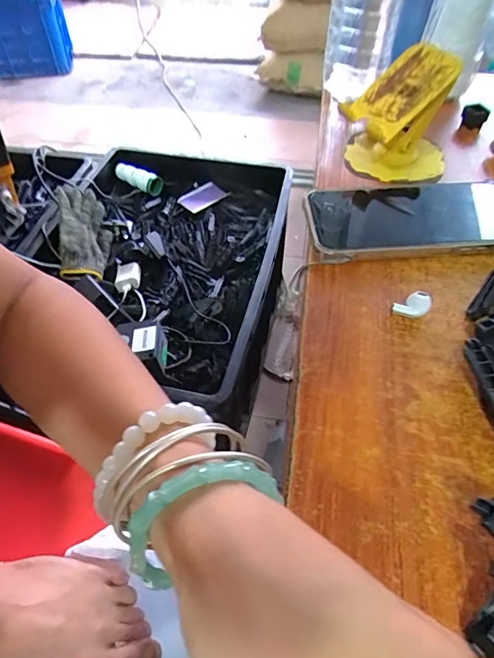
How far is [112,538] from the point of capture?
1.271 ft

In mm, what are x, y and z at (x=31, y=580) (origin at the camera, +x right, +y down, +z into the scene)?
(-172, 201, 362)

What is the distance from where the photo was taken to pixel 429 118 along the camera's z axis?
0.395 m

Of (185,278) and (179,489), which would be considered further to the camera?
(185,278)

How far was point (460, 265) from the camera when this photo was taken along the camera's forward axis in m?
0.342

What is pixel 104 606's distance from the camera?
0.360 m

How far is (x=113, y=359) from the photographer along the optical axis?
0.216m

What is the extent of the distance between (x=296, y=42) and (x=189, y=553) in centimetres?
209.2

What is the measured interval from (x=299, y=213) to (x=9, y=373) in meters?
1.317

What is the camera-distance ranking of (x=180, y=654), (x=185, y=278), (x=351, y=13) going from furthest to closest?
(x=185, y=278), (x=180, y=654), (x=351, y=13)

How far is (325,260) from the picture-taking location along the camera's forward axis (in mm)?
337

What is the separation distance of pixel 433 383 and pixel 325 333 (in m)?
0.072

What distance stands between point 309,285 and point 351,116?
0.597 ft

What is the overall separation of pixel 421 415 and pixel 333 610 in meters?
0.172

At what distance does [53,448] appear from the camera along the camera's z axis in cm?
44.0

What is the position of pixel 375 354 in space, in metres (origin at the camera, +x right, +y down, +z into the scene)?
(0.082, 0.016, 0.289)

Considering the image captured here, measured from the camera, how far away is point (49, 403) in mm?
217

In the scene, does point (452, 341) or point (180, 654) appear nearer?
point (452, 341)

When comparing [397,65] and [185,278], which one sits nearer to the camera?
[397,65]

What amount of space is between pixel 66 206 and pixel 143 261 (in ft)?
0.524

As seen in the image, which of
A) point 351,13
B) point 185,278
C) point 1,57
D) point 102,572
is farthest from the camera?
point 1,57

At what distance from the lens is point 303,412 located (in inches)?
10.25

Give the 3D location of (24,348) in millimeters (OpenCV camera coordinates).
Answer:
(-111, 10, 225)
